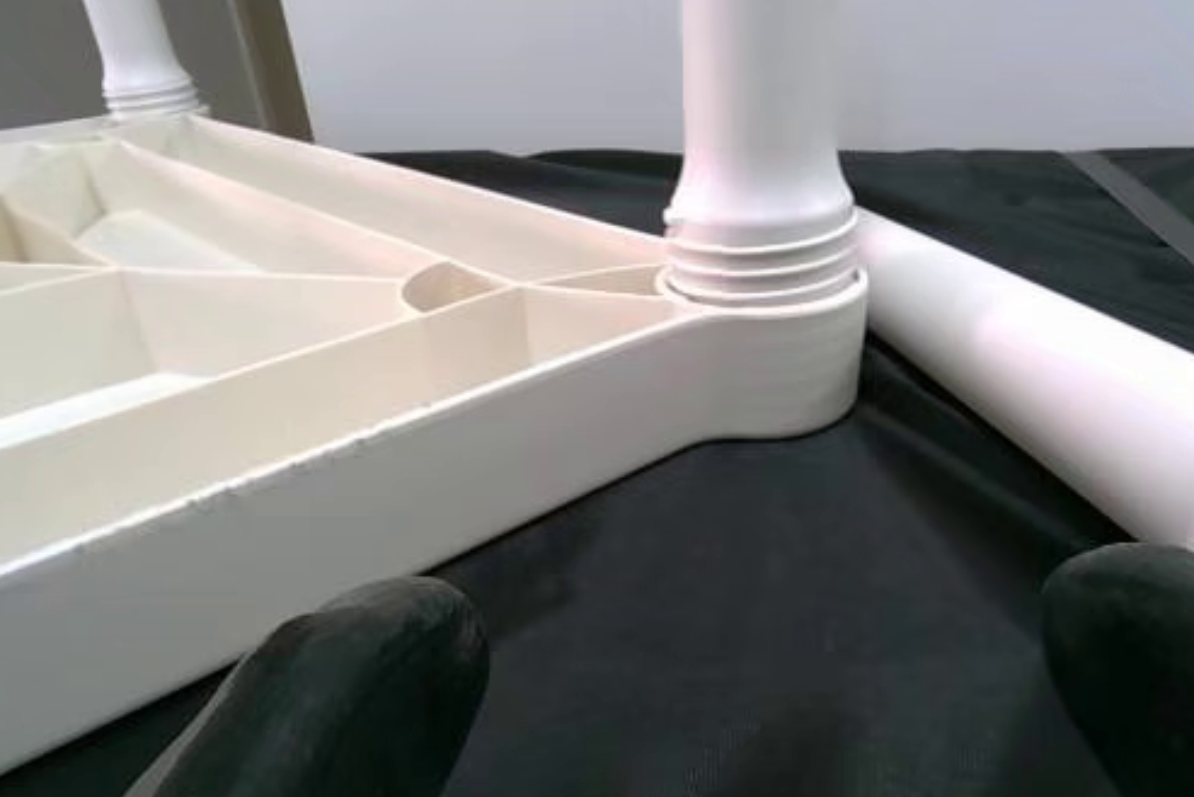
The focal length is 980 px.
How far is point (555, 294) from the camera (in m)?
0.238
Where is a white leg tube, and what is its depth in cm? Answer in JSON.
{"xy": [146, 81], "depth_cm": 45.6}
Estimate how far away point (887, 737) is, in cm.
15.5
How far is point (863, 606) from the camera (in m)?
0.182
